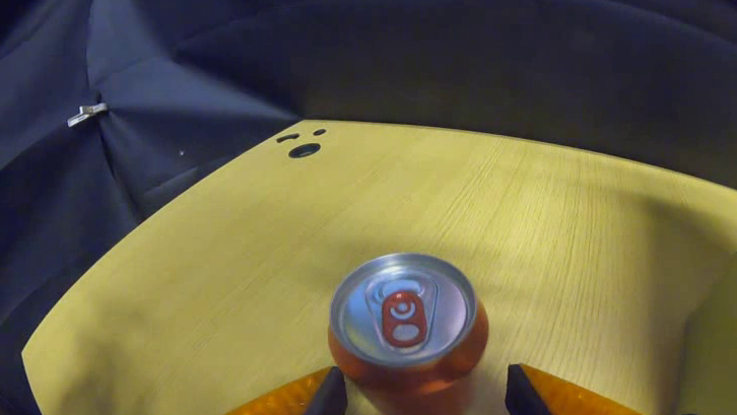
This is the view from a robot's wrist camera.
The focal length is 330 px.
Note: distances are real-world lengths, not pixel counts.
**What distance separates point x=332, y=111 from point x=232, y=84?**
245 millimeters or so.

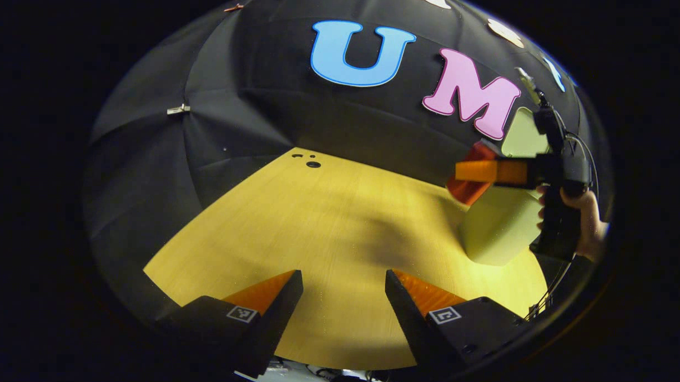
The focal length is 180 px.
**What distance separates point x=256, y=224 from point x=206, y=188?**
480 millimeters or so.

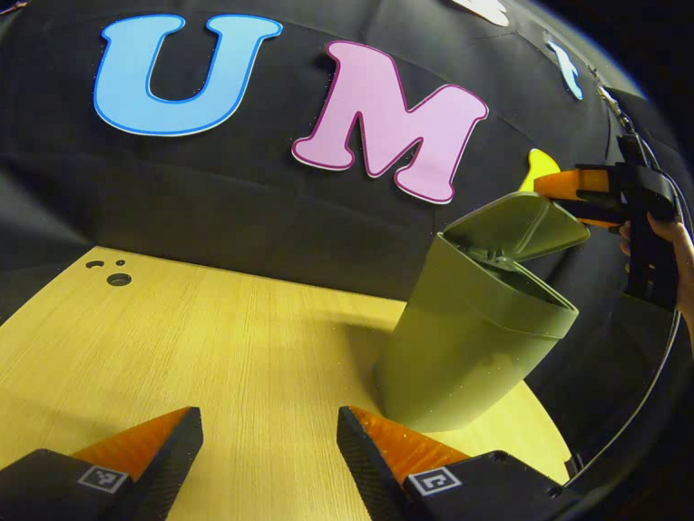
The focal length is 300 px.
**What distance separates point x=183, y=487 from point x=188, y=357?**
236 millimeters or so.

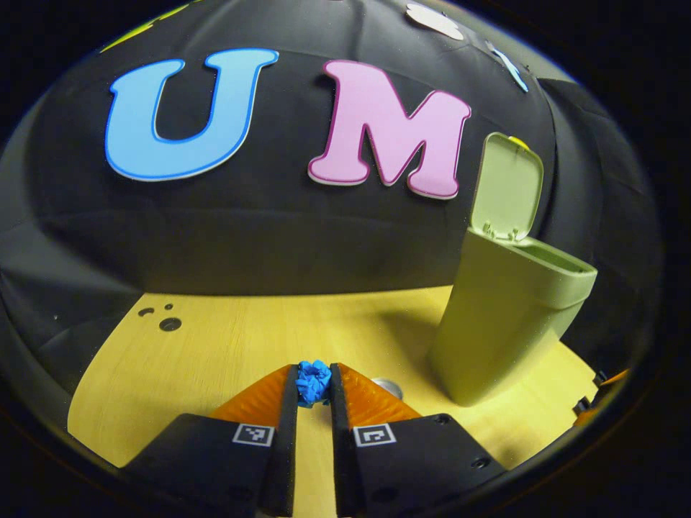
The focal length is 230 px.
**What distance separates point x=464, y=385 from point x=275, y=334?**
378 millimeters or so.

